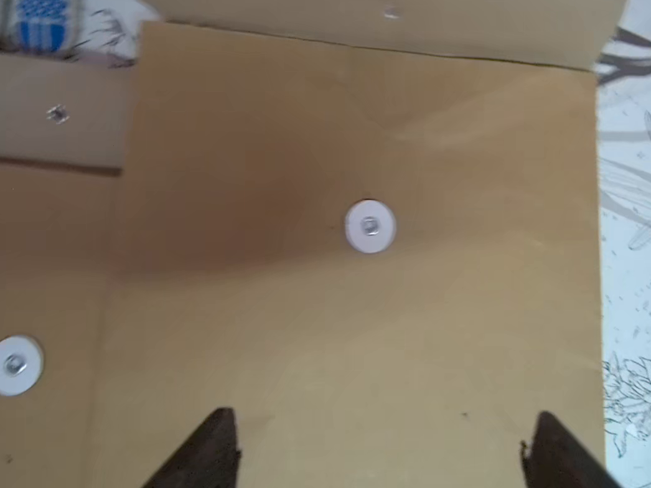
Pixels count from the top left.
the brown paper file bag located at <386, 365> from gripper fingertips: 113mm
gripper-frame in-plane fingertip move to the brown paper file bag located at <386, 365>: right: 1mm / down: 73mm
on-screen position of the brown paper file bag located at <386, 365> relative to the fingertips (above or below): above
